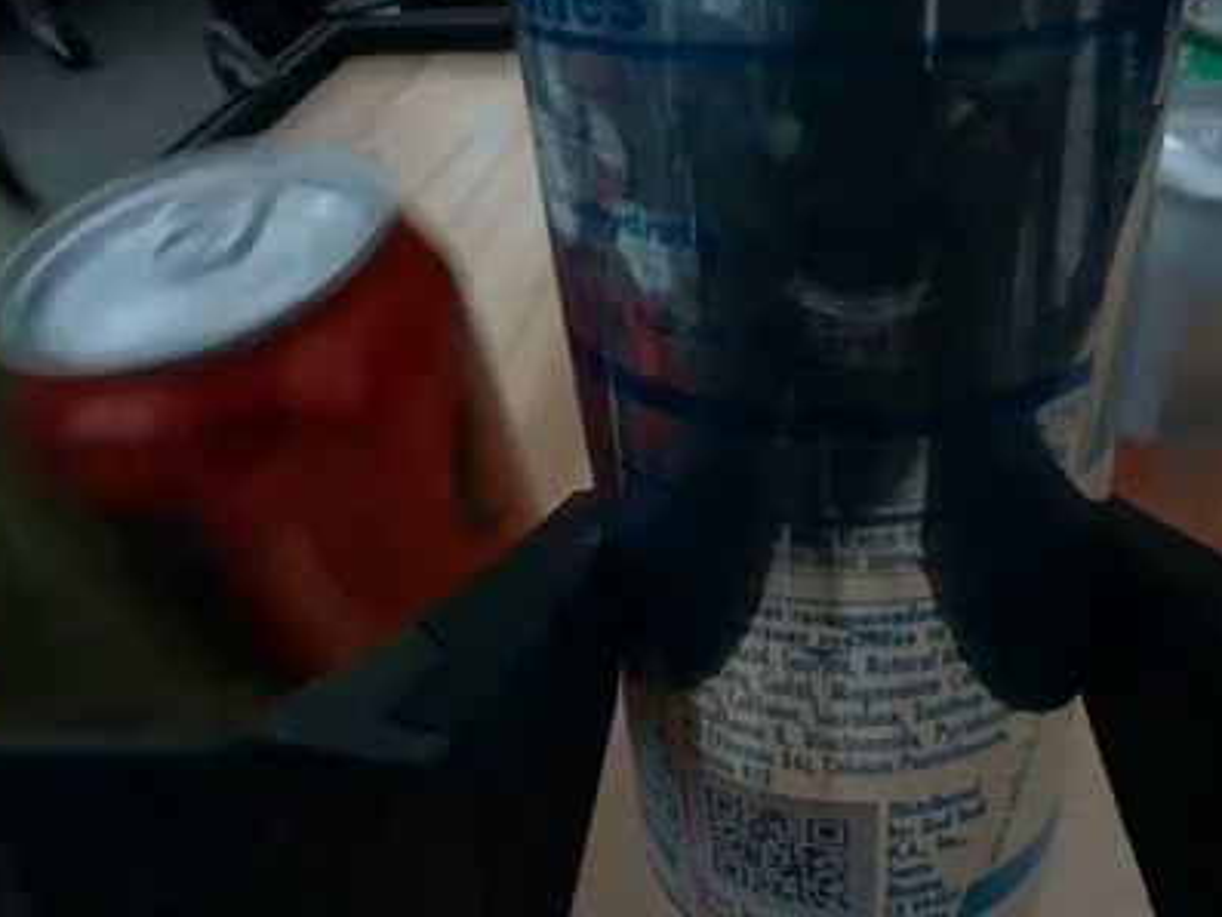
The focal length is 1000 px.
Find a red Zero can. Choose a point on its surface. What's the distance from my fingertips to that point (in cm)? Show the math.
Where the fingertips would meet: pixel (844, 547), depth ≈ 11.0 cm
Red Zero can: pixel (229, 333), depth ≈ 12.7 cm
Forward = object depth − fingertip depth = 12.7 − 11.0 = 1.7 cm
Right of the fingertips ≈ -7.7 cm
Down from the fingertips ≈ -2.4 cm
Straight-line distance = √(forward² + right² + down²) = √(1.7² + (-7.7)² + (-2.4)²) = 8.2 cm
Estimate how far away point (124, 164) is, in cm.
241.0
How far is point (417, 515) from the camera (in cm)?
15.2
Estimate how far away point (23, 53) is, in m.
3.07
